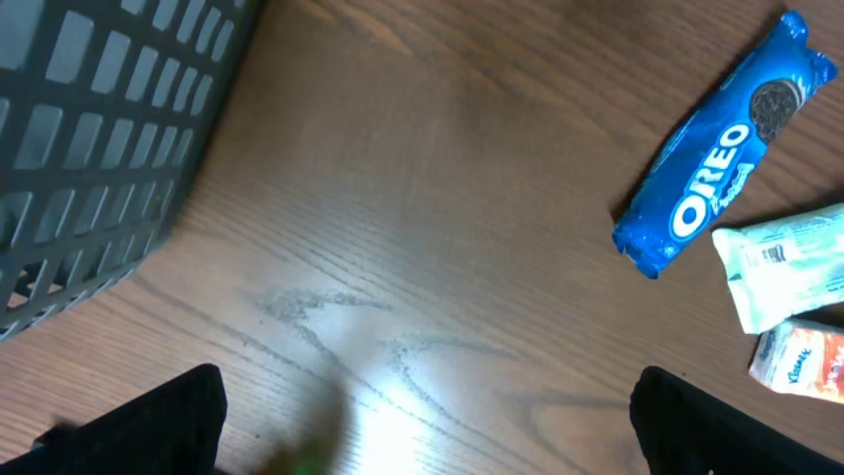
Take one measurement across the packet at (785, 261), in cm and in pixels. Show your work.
Physical size ≈ 7.2 cm
Opposite edges: (777, 221), (796, 312)
Size in the image = √((796 - 777)² + (312 - 221)²) = 93 px
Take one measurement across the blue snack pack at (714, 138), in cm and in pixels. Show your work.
Physical size ≈ 5.4 cm
Opposite edges: (691, 118), (752, 170)
Size in the image = √((752 - 691)² + (170 - 118)²) = 80 px
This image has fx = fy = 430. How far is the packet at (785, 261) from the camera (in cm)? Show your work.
Distance from the camera = focal length · physical size / size in the image = 430 · 7.2 / 93 = 33.3 cm
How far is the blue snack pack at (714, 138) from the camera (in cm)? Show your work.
Distance from the camera = focal length · physical size / size in the image = 430 · 5.4 / 80 = 29.0 cm
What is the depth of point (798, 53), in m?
0.285
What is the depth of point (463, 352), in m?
0.346
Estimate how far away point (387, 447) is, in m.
0.357
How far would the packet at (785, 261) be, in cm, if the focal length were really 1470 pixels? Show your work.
Distance from the camera = focal length · physical size / size in the image = 1470 · 7.2 / 93 = 113.8 cm
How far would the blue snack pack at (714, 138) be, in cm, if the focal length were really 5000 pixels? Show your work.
Distance from the camera = focal length · physical size / size in the image = 5000 · 5.4 / 80 = 337.5 cm
